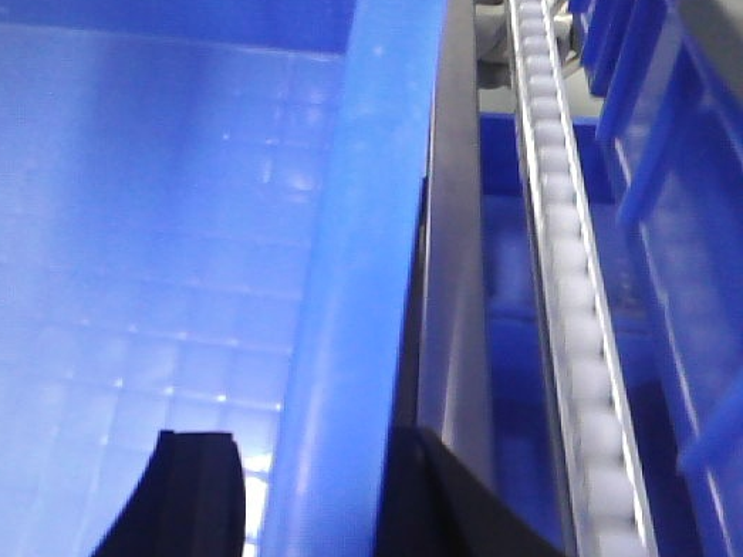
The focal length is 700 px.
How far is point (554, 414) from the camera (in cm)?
40.6
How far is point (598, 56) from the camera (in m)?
0.552
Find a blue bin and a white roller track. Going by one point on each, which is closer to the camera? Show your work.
Blue bin: at (128, 188), depth ≈ 28.9 cm
White roller track: at (608, 503), depth ≈ 36.3 cm
Compare the depths: 28.9 < 36.3
Answer: blue bin
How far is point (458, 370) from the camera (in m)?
0.334
